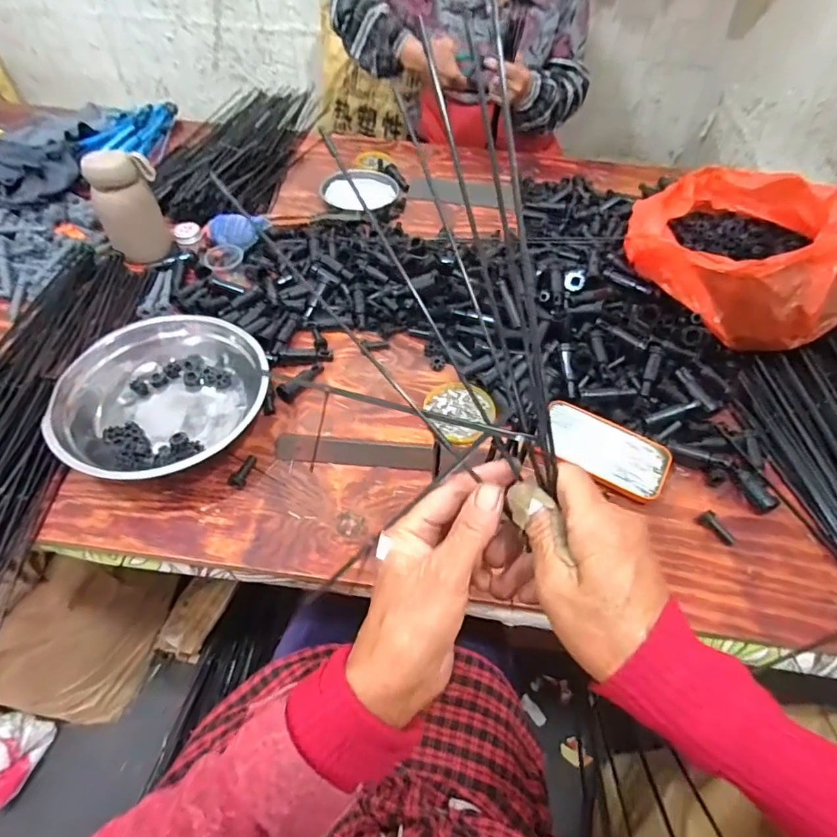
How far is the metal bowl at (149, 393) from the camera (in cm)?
55.1
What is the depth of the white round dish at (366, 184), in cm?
90.1
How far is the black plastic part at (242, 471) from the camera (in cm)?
53.9
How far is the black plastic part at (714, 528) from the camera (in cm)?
52.1
